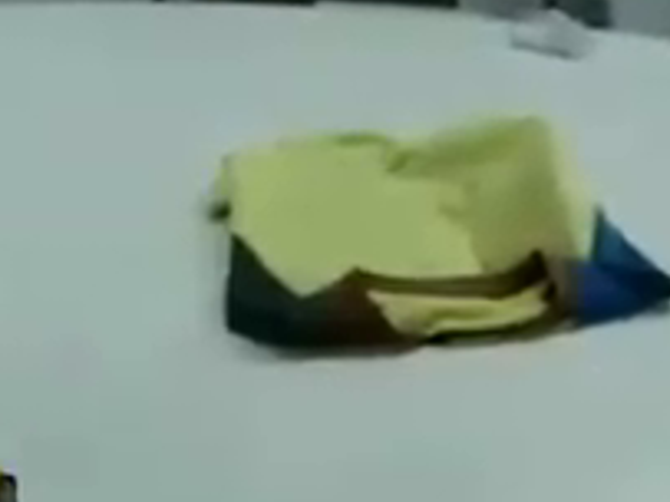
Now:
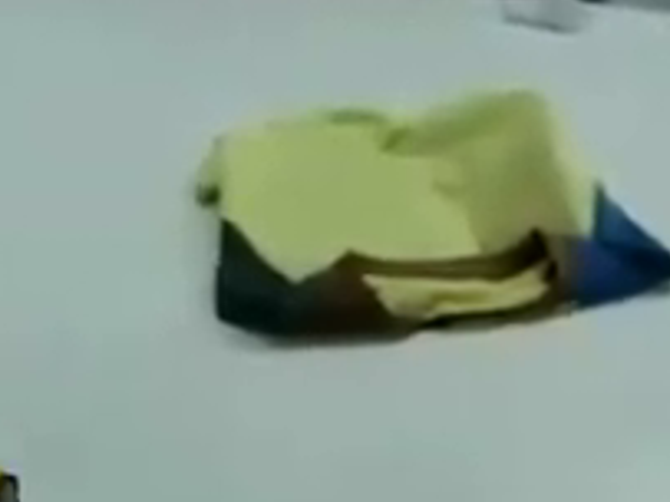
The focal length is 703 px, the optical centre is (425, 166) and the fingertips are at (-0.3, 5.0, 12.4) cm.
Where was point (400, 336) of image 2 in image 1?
[404, 350]
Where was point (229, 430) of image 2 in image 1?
[235, 437]
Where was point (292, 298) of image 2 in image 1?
[299, 312]
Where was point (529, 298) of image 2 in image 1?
[529, 316]
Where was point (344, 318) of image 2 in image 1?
[350, 332]
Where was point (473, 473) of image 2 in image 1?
[472, 482]
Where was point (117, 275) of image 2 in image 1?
[127, 287]
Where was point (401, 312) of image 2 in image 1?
[404, 327]
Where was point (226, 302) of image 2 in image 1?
[235, 314]
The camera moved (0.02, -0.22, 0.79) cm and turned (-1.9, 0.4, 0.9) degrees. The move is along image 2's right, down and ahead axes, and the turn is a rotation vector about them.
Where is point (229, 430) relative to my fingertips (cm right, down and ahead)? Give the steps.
In image 1: (235, 437)
Lens distortion: too large to triangulate
Estimated depth ≈ 25.9 cm
Right of the camera ≈ -7.8 cm
Down from the camera ≈ 10.6 cm
From the fingertips = (right, down, depth) − fingertips = (-7.8, 10.6, 25.9) − (-0.3, 5.0, 12.4) = (-7.5, 5.6, 13.5) cm
Between the fingers? no
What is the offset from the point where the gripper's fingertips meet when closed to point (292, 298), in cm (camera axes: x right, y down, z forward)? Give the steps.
In image 1: (299, 312)
Lens distortion: small
With the camera's turn undone = (299, 312) rotated by (1.9, -0.4, -0.9) degrees = (297, 290)
Parallax in y = 290 − 298 = -8 px, too small to triangulate
Estimated depth ≈ 32.4 cm
Right of the camera ≈ -6.3 cm
Down from the camera ≈ 6.2 cm
From the fingertips = (right, down, depth) − fingertips = (-6.3, 6.2, 32.4) − (-0.3, 5.0, 12.4) = (-6.0, 1.2, 20.0) cm
Between the fingers? no
